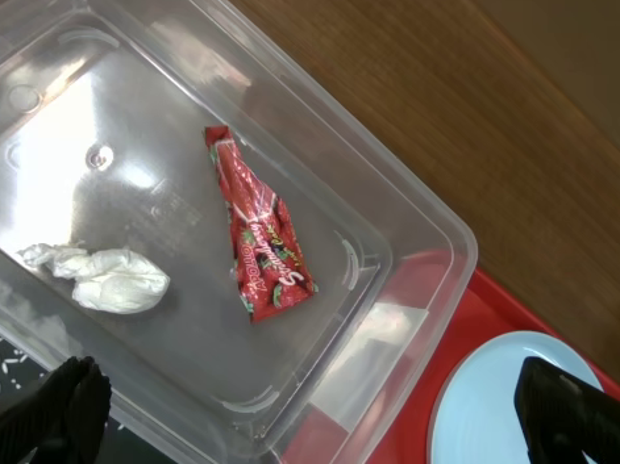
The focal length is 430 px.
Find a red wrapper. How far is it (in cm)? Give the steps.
Position in the image: (275, 280)
Edges: (217, 127), (285, 309)
Apparent size = √((285 - 217)² + (309 - 127)²) = 194 px
Actual size ≈ 13.5 cm
Depth = focal length × actual size / apparent size = 430 × 13.5 / 194 = 29.9 cm
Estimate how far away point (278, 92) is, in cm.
25.7
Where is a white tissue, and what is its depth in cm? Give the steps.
Position in the image: (120, 281)
Edges: (92, 308), (94, 253)
Apparent size = √((94 - 92)² + (308 - 253)²) = 55 px
Actual size ≈ 3.2 cm
Depth = focal length × actual size / apparent size = 430 × 3.2 / 55 = 25.0 cm
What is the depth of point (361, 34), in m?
0.376
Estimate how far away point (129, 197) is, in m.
0.286
